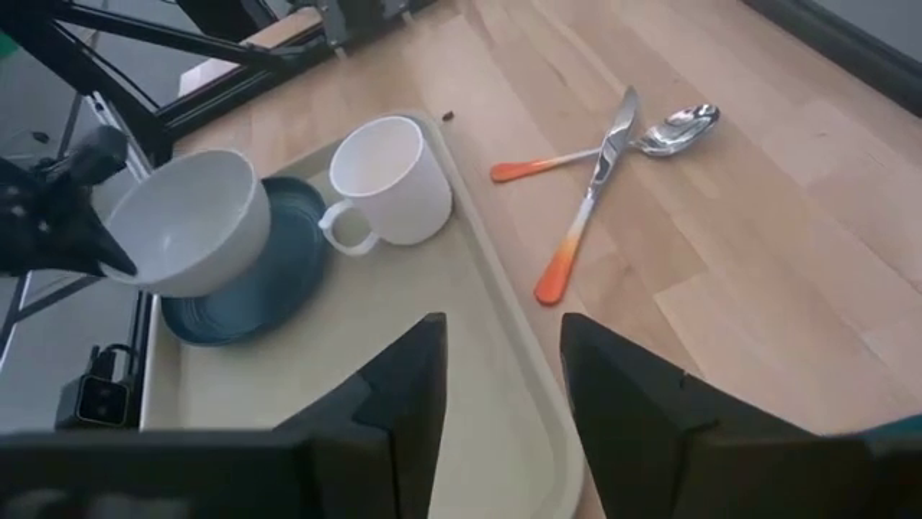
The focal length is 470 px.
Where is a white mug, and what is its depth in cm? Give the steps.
Pixel: (395, 160)
Opposite edges: (321, 219), (436, 161)
Size in the image = √((436 - 321)² + (219 - 161)²) = 129 px
Actual size ≈ 10.8 cm
Depth = focal length · actual size / size in the image = 470 · 10.8 / 129 = 39.3 cm
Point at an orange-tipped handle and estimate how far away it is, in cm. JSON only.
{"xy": [507, 172], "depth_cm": 45.2}
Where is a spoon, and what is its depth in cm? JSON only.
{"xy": [686, 124], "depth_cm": 39.0}
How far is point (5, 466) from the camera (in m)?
0.034
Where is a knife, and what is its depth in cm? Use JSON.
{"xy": [555, 278], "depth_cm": 37.5}
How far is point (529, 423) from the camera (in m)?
0.320
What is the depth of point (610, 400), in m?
0.077
